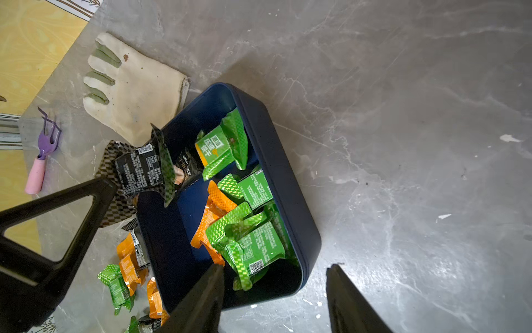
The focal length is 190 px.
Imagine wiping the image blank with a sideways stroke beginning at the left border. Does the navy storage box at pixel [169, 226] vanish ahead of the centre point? yes
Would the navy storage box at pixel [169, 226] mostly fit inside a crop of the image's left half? yes
